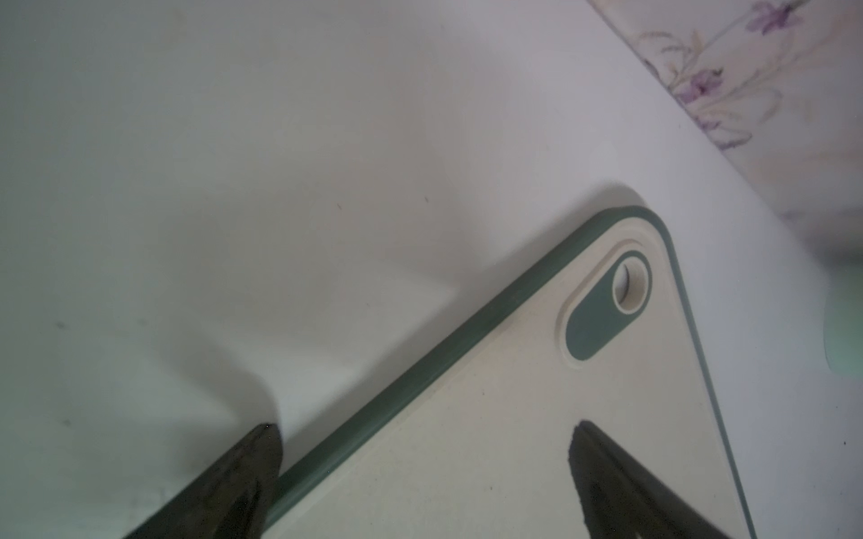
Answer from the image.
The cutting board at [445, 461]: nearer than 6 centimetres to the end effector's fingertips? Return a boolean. True
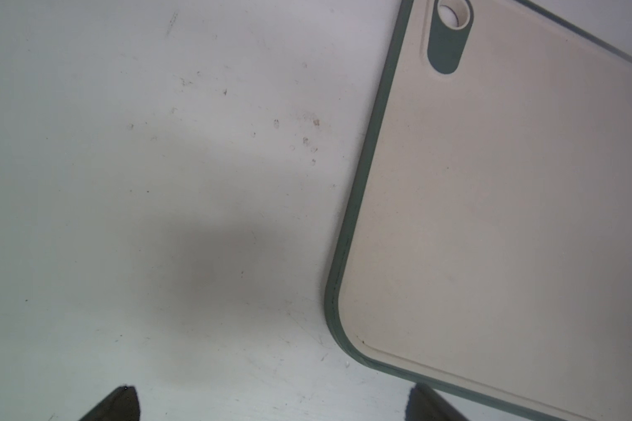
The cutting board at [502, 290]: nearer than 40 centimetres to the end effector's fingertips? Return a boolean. True
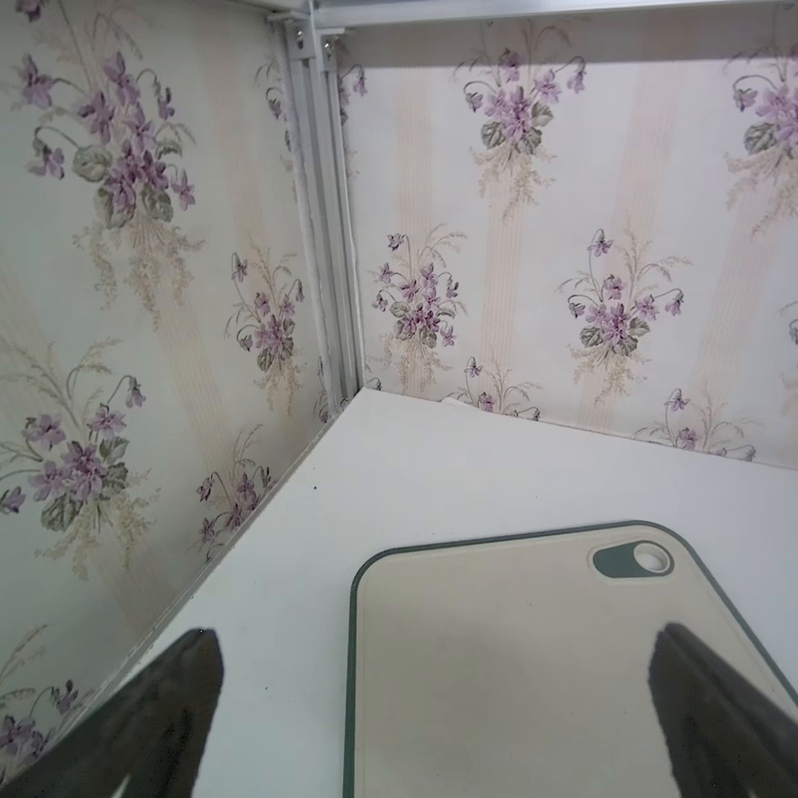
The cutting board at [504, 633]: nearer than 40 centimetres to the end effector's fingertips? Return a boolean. True
